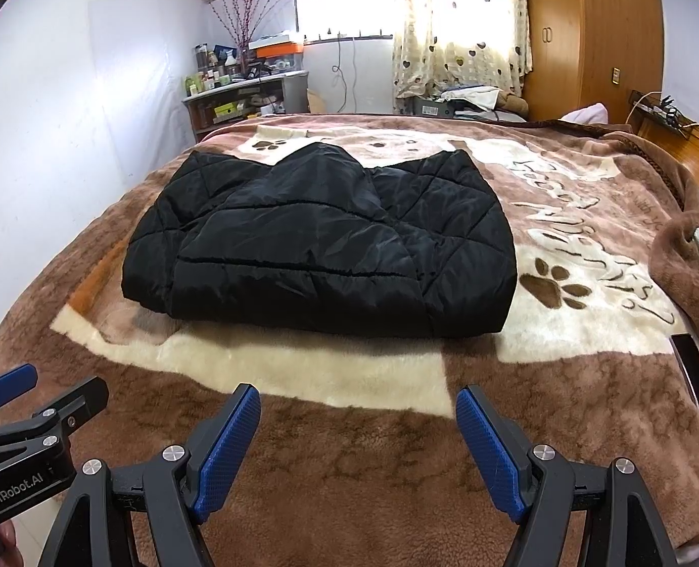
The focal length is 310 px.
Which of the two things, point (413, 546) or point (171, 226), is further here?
point (171, 226)

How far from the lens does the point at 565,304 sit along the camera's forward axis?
0.329m

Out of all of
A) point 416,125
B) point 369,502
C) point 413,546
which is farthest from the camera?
point 416,125

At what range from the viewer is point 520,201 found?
59.1cm

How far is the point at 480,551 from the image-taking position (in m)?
0.141

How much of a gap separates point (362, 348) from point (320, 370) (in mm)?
44

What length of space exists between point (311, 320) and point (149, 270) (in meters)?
0.167

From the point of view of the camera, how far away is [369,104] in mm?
1803

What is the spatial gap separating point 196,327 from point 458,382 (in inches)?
10.31

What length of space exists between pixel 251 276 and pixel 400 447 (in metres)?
0.184

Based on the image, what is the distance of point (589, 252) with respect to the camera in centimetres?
43.4

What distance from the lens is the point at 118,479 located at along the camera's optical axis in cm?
6.1

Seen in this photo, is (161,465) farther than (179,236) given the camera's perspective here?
No

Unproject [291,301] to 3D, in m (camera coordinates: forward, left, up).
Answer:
(0.262, 0.049, -0.015)

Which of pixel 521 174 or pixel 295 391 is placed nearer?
pixel 295 391

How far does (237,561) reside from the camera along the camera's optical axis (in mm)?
145

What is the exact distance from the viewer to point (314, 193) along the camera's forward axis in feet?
0.954

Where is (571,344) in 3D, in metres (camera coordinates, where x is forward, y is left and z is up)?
(0.281, -0.249, -0.063)

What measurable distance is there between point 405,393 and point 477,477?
94 mm

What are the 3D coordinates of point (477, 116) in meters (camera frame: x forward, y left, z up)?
(1.454, -0.697, 0.946)

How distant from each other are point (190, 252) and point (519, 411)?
0.335 m

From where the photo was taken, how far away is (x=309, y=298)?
0.259 m

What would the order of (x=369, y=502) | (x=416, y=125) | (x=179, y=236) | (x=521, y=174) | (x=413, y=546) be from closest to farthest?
(x=413, y=546) < (x=369, y=502) < (x=179, y=236) < (x=521, y=174) < (x=416, y=125)
